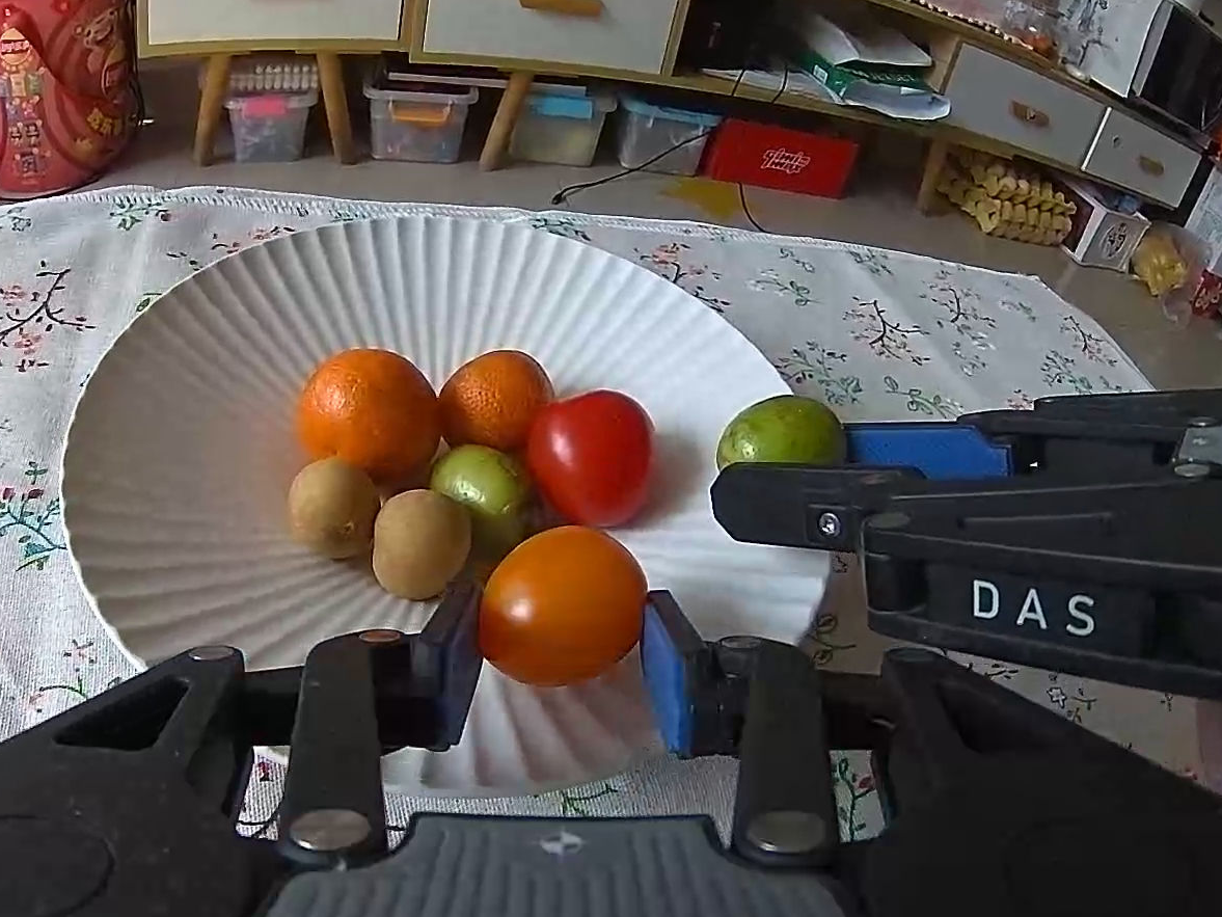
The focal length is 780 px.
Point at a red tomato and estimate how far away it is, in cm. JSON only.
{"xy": [592, 444], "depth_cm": 20.3}
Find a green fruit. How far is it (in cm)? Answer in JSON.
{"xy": [799, 431], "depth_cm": 17.6}
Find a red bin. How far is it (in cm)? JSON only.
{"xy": [50, 23], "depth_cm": 77.7}
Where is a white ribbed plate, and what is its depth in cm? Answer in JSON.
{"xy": [182, 454], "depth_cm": 19.3}
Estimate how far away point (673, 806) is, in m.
0.17
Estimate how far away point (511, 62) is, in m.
1.01
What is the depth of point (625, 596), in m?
0.14
